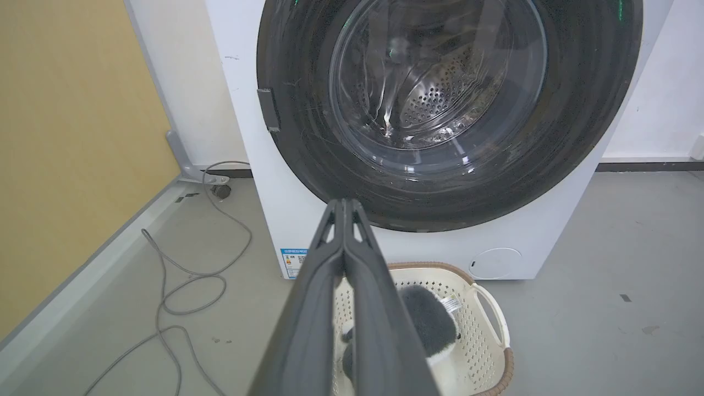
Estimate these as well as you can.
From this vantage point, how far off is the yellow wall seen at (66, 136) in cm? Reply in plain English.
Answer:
I'd estimate 64.0 cm.
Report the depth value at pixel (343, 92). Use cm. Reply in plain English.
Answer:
42.3 cm or so.
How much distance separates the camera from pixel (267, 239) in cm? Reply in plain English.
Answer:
84.7 cm from the camera.
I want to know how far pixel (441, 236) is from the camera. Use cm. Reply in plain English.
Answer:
I'd say 55.9 cm.
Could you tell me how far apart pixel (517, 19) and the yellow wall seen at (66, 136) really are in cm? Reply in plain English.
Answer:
Estimated: 98.0 cm.
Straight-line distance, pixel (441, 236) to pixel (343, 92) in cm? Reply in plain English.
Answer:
~34.9 cm
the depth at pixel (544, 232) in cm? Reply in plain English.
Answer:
The camera is 53.8 cm from pixel (544, 232).
